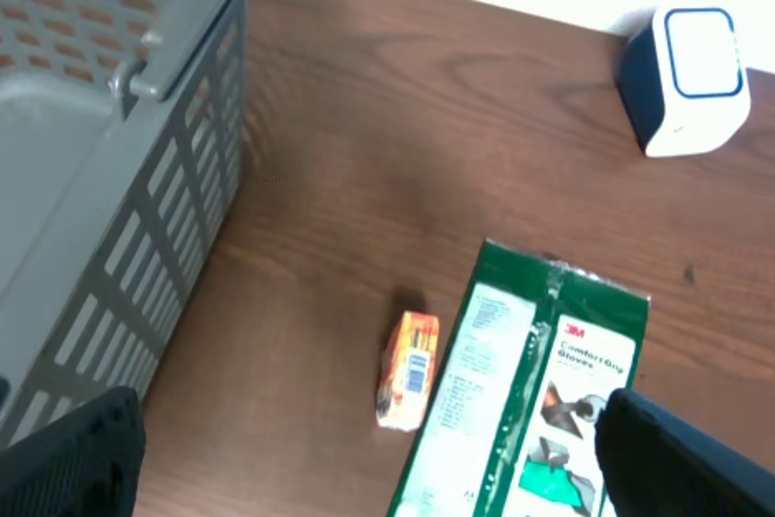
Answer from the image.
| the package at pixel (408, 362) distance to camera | 14.3 inches |
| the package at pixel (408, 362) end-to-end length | 3.0 inches |
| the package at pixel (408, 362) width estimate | 1.3 inches |
